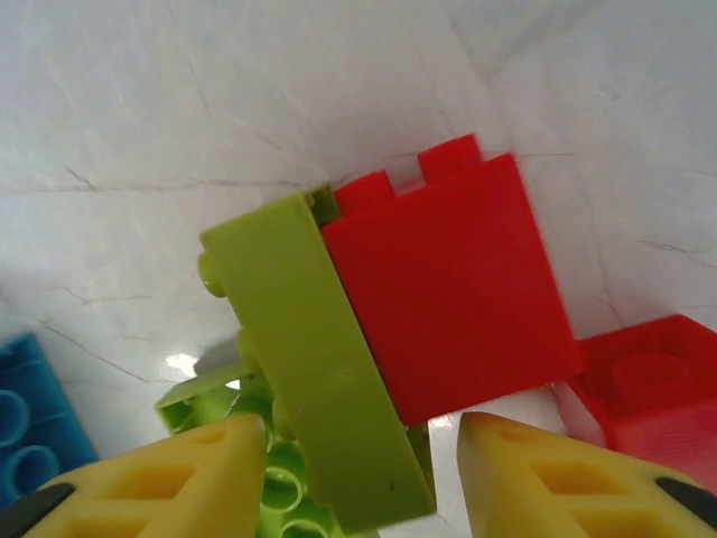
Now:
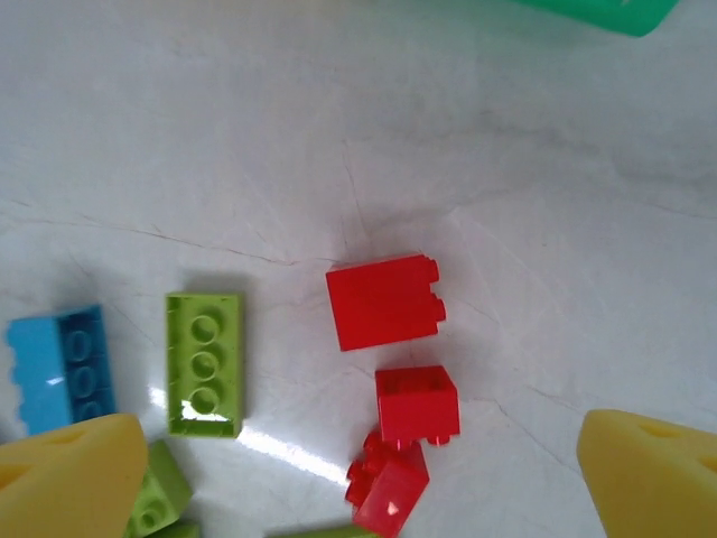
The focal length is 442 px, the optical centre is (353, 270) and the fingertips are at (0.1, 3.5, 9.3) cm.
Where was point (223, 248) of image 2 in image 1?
[204, 181]
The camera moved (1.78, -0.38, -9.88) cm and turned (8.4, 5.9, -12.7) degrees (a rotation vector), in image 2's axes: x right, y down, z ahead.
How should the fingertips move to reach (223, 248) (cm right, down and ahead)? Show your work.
In image 1: (204, 181)
Lens distortion: small
With the camera's turn undone = (204, 181) rotated by (-8.4, -5.9, 12.7) degrees = (173, 209)
Disparity in x = 173 - 223 = -50 px
Pixels from centre = 173 - 353 = -180 px
Depth = (focal length * move right - pixels from centre * move ahead) / disparity = (442 * 1.78 - (-180) * (-9.88)) / (-50) = (786.76 - 1778.4) / (-50) = -991.64 / (-50) = 19.8 cm
Right of the camera = (x - centre x) * depth / focal length = (223 - 353) * 19.8 / 442 = -5.8 cm
Down from the camera = (y - centre y) * depth / focal length = (248 - 270) * 19.8 / 442 = -1.0 cm
From the fingertips = (right, down, depth) - fingertips = (-5.8, -1.0, 19.8) - (0.1, 3.5, 9.3) = (-5.9, -4.5, 10.5) cm
Between the fingers? no
